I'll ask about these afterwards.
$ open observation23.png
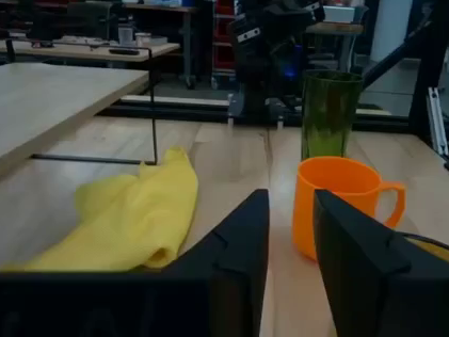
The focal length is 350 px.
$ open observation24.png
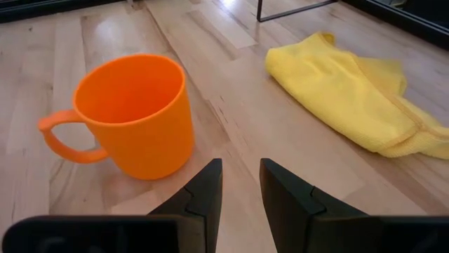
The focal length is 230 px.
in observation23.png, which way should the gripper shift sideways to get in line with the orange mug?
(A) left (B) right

B

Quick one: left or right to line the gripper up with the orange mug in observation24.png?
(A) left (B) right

A

